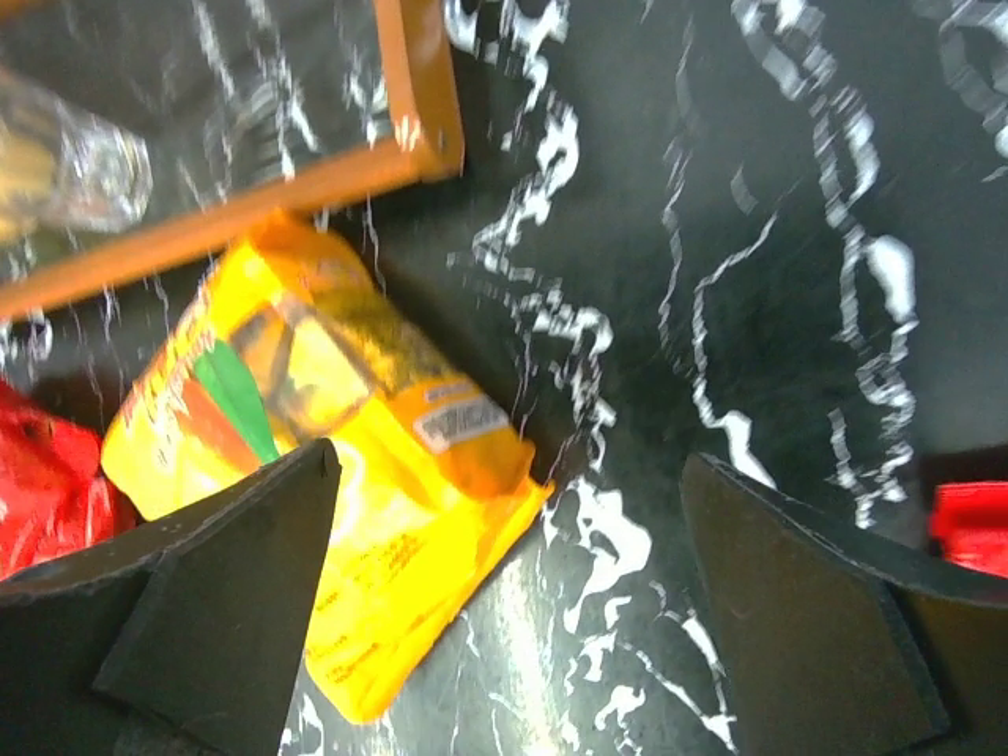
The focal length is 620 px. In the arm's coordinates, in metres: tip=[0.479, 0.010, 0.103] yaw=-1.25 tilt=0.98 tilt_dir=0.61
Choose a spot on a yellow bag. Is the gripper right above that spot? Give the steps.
Yellow bag: at (438, 495)
Where the gripper would land: (599, 446)
Error right in the image ≈ -0.031 m
Error up in the image ≈ -0.012 m
Image right, in the arm's axes = (cos(yaw), sin(yaw)) = (cos(-1.25), sin(-1.25)) = (0.315, -0.949)
Image up, in the arm's axes = (-sin(yaw), cos(yaw)) = (0.949, 0.315)
Move = error right × image right + error up × image up = -0.031 × (0.315, -0.949) + (-0.012) × (0.949, 0.315) = (-0.021, 0.026) m
Target = tip + move = (0.479, 0.010) + (-0.021, 0.026) = (0.458, 0.036) m
Distance to move = √((-0.021)² + 0.026²) = 0.033 m
Lined up (within 0.02 m)? 0.033 ≥ 0.02, so no
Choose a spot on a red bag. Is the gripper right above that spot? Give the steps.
Red bag: at (60, 507)
Where the gripper would land: (599, 446)
Error right in the image ≈ -0.237 m
Error up in the image ≈ -0.029 m
Image right, in the arm's axes = (cos(yaw), sin(yaw)) = (cos(-1.25), sin(-1.25)) = (0.315, -0.949)
Image up, in the arm's axes = (-sin(yaw), cos(yaw)) = (0.949, 0.315)
Move = error right × image right + error up × image up = -0.237 × (0.315, -0.949) + (-0.029) × (0.949, 0.315) = (-0.102, 0.216) m
Target = tip + move = (0.479, 0.010) + (-0.102, 0.216) = (0.377, 0.226) m
Distance to move = √((-0.102)² + 0.216²) = 0.239 m
Lined up (within 0.02 m)? 0.239 ≥ 0.02, so no
